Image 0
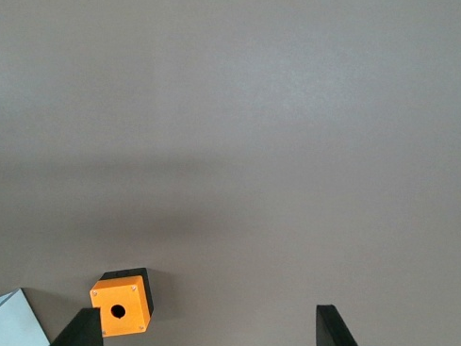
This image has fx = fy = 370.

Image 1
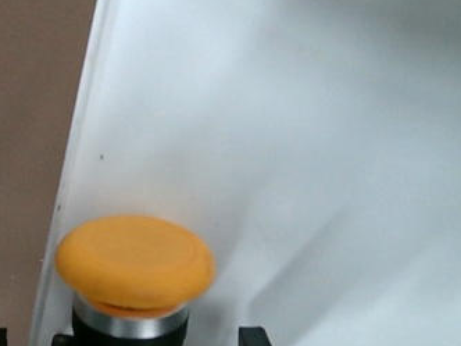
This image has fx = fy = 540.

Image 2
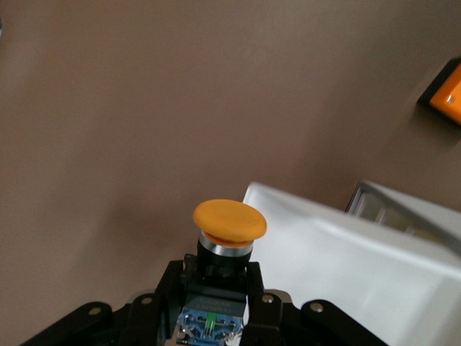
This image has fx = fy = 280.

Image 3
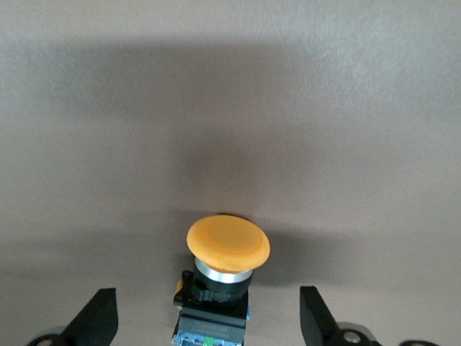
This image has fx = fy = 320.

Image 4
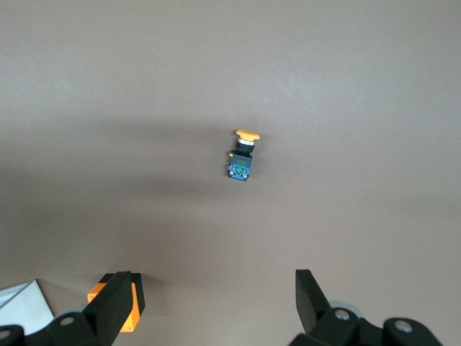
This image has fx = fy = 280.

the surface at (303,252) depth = 51 centimetres
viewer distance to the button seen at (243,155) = 46 centimetres
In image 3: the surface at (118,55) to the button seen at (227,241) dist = 10 centimetres
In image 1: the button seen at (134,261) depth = 13 centimetres
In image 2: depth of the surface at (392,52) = 40 centimetres
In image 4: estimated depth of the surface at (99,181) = 50 centimetres
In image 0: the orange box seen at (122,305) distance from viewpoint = 54 centimetres
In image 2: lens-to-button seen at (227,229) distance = 15 centimetres
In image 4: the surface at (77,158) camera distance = 49 centimetres
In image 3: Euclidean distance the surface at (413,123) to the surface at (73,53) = 16 centimetres
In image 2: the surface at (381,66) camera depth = 40 centimetres
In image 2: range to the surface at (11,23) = 43 centimetres
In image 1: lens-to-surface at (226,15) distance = 13 centimetres
